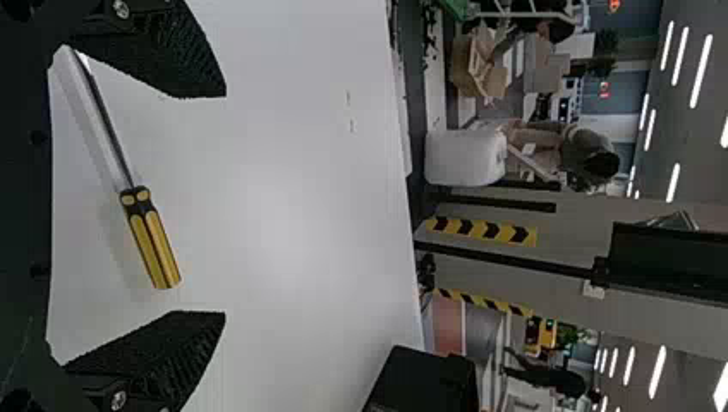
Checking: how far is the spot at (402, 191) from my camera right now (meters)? 0.663m
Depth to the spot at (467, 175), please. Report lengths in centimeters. 248.1cm
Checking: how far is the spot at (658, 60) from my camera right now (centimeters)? 1030.4cm
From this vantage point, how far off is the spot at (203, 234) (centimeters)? 32.0cm
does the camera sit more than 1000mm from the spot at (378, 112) no
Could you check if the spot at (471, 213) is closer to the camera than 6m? yes
